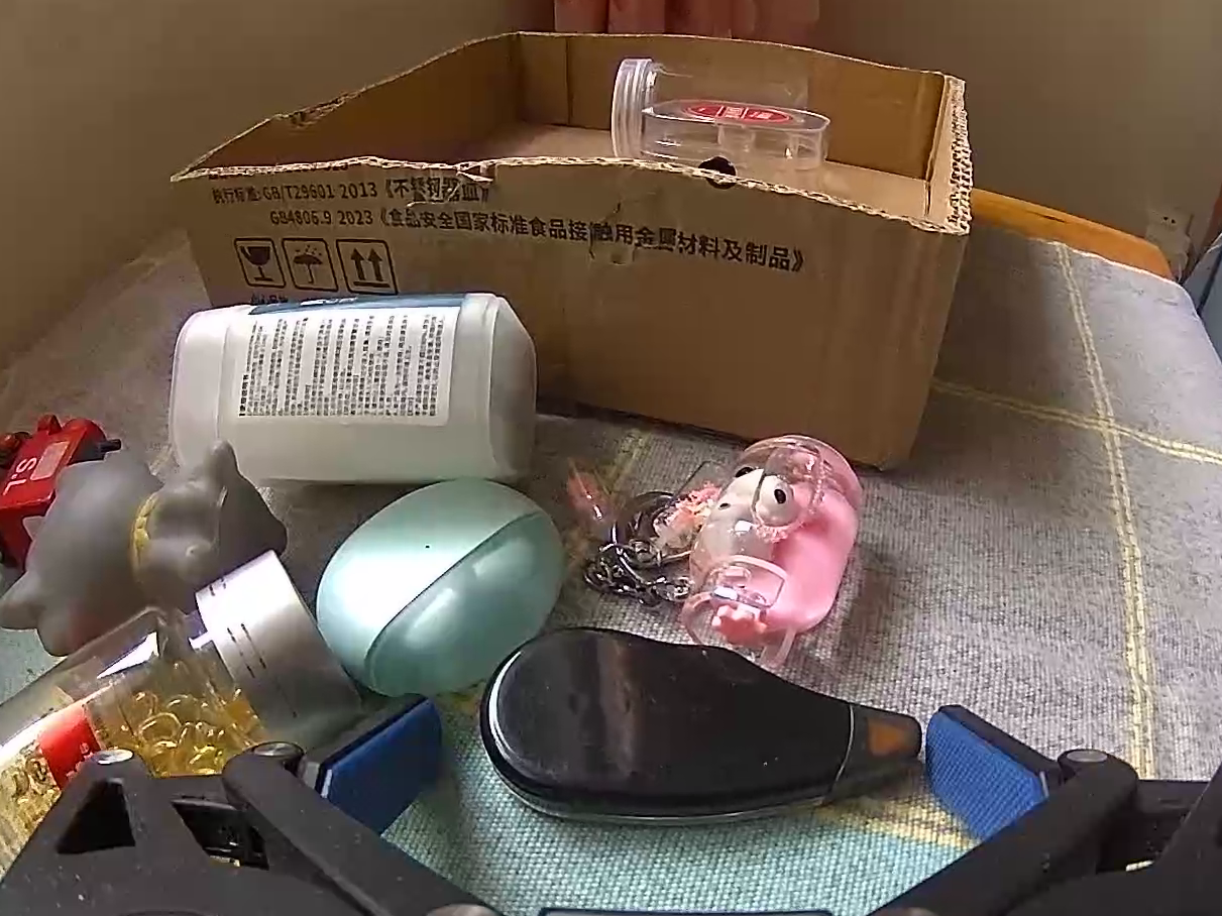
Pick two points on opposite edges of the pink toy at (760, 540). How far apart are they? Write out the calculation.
Physical span: about 3.3 cm
Opposite edges: (703, 521), (844, 570)
Apparent span = sqrt((844 - 703)^2 + (570 - 521)^2) = 149 px
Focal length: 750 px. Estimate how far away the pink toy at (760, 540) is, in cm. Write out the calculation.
Depth = focal length * physical span / apparent span = 750 * 3.3 / 149 = 16.6 cm
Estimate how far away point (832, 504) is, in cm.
16.5
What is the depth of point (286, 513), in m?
0.191
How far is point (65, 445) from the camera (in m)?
0.176
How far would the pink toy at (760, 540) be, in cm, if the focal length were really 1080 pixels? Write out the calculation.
Depth = focal length * physical span / apparent span = 1080 * 3.3 / 149 = 23.9 cm
